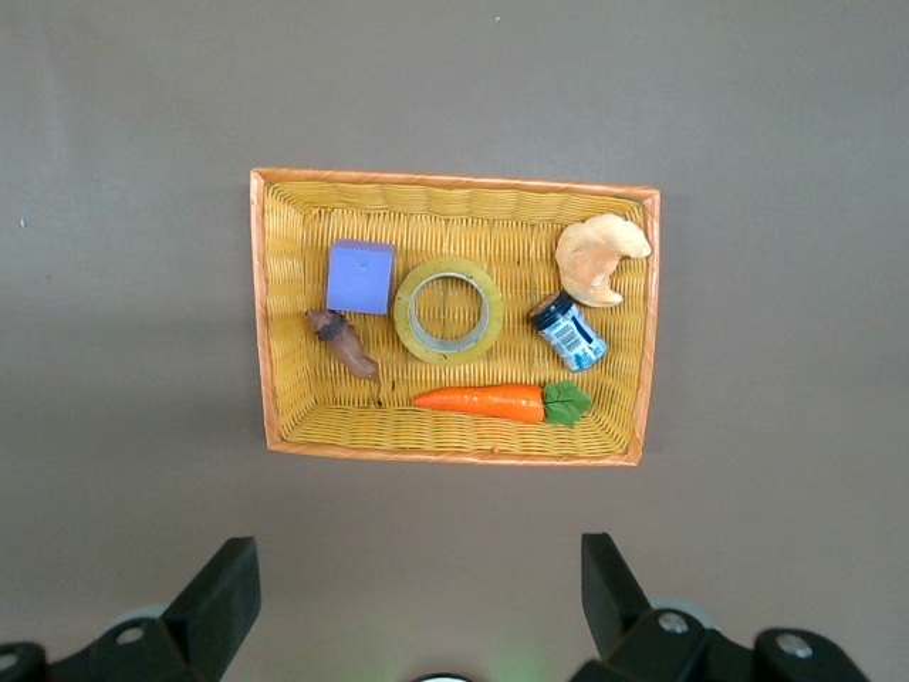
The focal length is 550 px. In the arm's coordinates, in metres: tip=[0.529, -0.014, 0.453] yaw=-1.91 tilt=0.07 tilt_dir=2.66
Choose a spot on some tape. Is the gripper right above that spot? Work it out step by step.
Tape: at (441, 351)
Going straight down, the gripper lands at: (447, 322)
Gap right in the image ~ -0.007 m
Gap up in the image ~ -0.025 m
Image right, in the arm's axes = (cos(yaw), sin(yaw)) = (cos(-1.91), sin(-1.91)) = (-0.333, -0.943)
Image up, in the arm's axes = (-sin(yaw), cos(yaw)) = (0.943, -0.333)
Move = gap right * image right + gap up * image up = -0.007 * (-0.333, -0.943) + (-0.025) * (0.943, -0.333) = (-0.021, 0.015) m
New position = tip + move = (0.529, -0.014) + (-0.021, 0.015) = (0.508, 0.001) m
Distance to move = sqrt((-0.021)**2 + 0.015**2) = 0.026 m
Lined up (within 0.02 m)? 0.026 >= 0.02, so no
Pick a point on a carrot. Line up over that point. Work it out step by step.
Carrot: at (560, 404)
Going straight down, the gripper lands at: (447, 322)
Gap right in the image ~ 0.117 m
Gap up in the image ~ -0.083 m
Image right, in the arm's axes = (cos(yaw), sin(yaw)) = (cos(-1.91), sin(-1.91)) = (-0.333, -0.943)
Image up, in the arm's axes = (-sin(yaw), cos(yaw)) = (0.943, -0.333)
Move = gap right * image right + gap up * image up = 0.117 * (-0.333, -0.943) + (-0.083) * (0.943, -0.333) = (-0.117, -0.083) m
New position = tip + move = (0.529, -0.014) + (-0.117, -0.083) = (0.412, -0.097) m
Distance to move = sqrt((-0.117)**2 + (-0.083)**2) = 0.143 m
Already lined up (within 0.02 m)? 0.143 >= 0.02, so no
